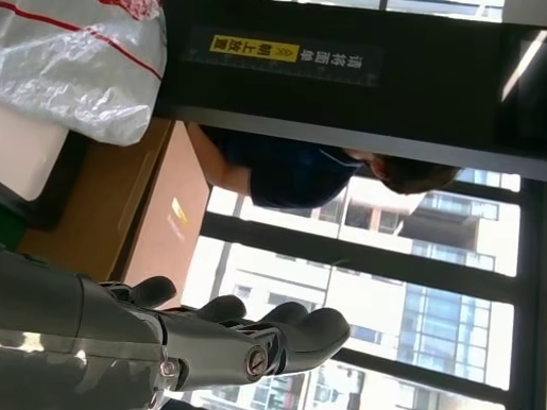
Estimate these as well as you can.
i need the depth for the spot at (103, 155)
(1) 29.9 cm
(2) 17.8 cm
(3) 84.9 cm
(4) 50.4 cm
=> 4
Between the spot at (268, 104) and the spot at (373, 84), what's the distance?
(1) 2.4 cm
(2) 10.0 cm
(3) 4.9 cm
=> 2
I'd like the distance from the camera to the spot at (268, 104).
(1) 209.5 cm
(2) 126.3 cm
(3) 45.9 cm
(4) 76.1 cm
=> 3
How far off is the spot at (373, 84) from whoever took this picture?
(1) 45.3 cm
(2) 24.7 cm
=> 1
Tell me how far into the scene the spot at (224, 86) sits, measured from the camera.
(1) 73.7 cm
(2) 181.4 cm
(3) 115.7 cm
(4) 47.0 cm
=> 4
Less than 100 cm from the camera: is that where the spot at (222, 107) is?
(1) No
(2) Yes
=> 2
